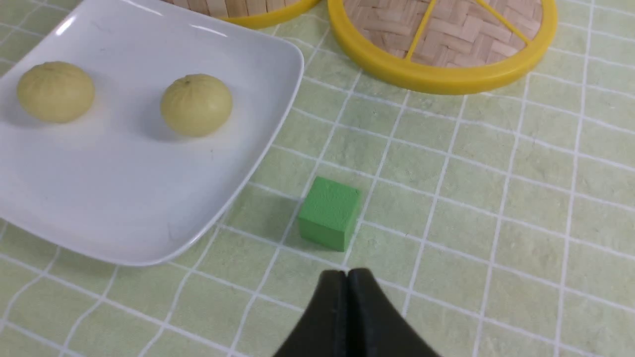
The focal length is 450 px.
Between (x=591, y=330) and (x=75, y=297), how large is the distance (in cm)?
34.3

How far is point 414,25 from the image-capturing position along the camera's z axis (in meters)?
0.41

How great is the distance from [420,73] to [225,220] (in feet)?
0.69

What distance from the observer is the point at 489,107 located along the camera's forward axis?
398mm

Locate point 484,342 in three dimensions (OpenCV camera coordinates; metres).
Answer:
(0.102, 0.101, 0.291)

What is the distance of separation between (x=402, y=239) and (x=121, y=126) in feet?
0.80

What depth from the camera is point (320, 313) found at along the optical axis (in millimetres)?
90

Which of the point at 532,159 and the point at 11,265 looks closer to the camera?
the point at 11,265

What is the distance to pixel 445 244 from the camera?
328 mm

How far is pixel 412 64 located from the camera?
0.40 m

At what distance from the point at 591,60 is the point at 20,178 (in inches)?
19.91

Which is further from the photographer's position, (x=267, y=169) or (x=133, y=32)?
(x=133, y=32)

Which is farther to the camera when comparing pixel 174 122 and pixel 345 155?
pixel 345 155

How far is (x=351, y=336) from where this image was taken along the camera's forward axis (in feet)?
0.31

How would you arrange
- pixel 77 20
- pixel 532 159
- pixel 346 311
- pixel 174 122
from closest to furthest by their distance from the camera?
pixel 346 311
pixel 174 122
pixel 532 159
pixel 77 20

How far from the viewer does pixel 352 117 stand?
391 millimetres

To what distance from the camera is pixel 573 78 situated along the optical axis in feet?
1.37

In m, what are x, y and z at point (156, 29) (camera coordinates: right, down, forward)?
(-0.160, -0.148, 0.425)

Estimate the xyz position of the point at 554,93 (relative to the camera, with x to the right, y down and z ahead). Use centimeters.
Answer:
(20.5, -8.4, 40.7)

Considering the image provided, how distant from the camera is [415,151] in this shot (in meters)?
0.37

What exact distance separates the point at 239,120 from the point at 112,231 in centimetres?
13.2

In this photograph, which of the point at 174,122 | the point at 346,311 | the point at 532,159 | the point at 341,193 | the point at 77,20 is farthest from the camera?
the point at 77,20

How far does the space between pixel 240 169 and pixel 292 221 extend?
0.06 m
